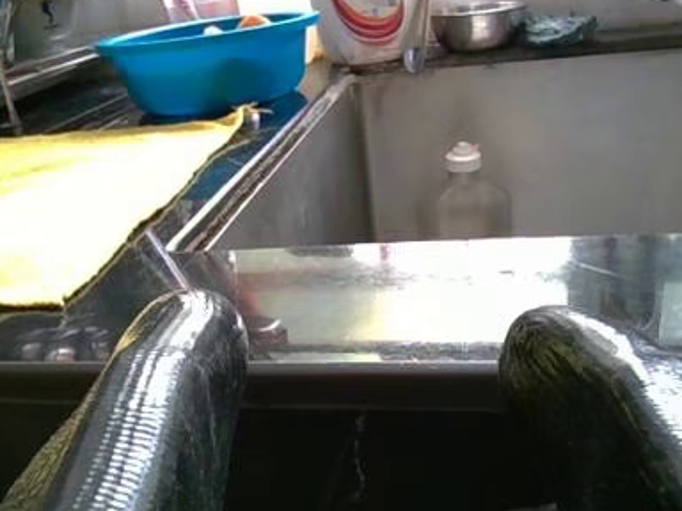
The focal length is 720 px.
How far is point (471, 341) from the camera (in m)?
0.192
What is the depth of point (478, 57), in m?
0.642
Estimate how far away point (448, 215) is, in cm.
63.5
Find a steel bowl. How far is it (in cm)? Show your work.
Pixel: (478, 27)
Endpoints: (435, 30), (521, 23)
Size in pixels = sqrt((521 - 435)**2 + (30 - 23)**2) = 86 px
Actual size ~ 7.6 cm
Depth = focal length * actual size / size in pixels = 720 * 7.6 / 86 = 63.6 cm
